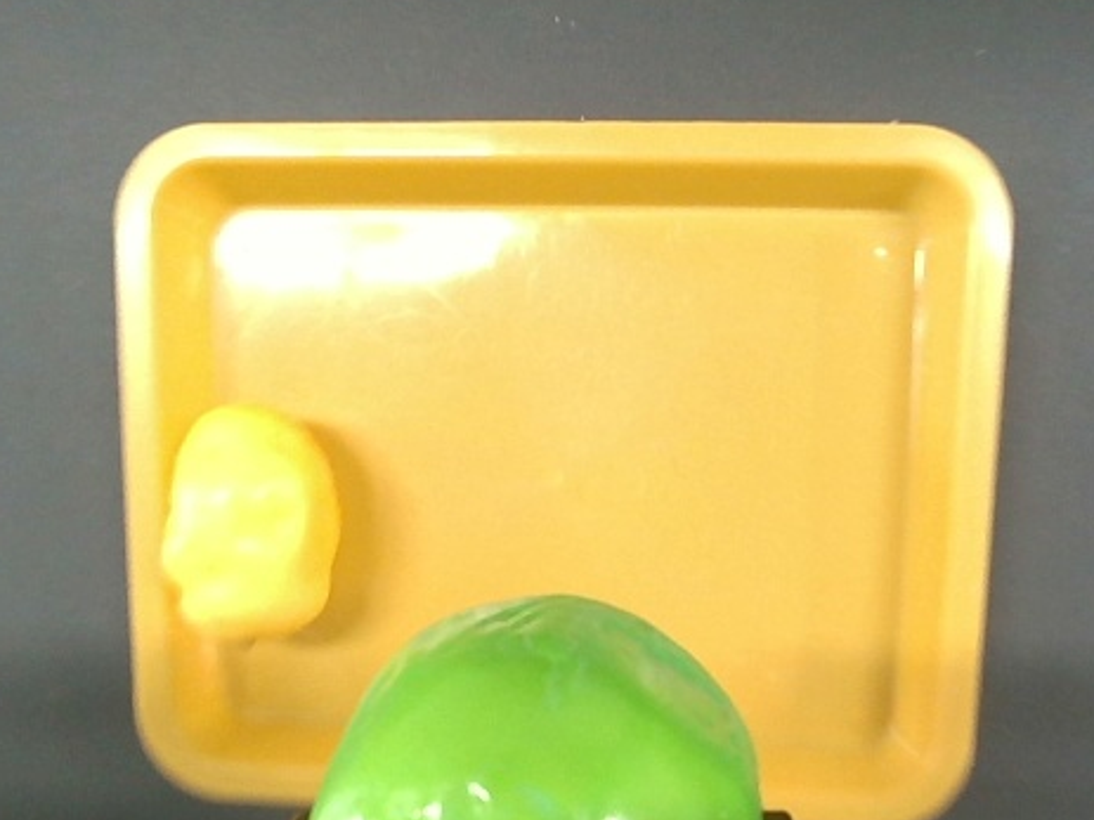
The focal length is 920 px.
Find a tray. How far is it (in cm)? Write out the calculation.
Pixel: (660, 369)
Edge pixels: (127, 467), (994, 480)
Span in pixels = √((994 − 127)² + (480 − 467)²) = 867 px
Physical span ≈ 32.6 cm
Depth = focal length × physical span / span in pixels = 920 × 32.6 / 867 = 34.6 cm
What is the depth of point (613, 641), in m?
0.146
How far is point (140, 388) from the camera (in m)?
0.344
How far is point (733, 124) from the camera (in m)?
0.330
